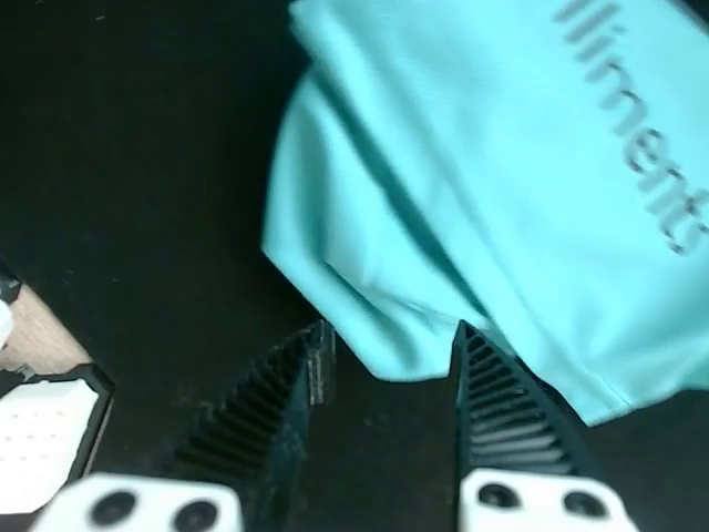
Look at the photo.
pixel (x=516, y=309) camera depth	198 millimeters.
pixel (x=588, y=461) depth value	83 millimeters.
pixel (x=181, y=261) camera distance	231 millimeters.
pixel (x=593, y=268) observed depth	199 millimeters.
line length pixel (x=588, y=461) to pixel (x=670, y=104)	154 millimeters.
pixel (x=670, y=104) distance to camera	182 millimeters.
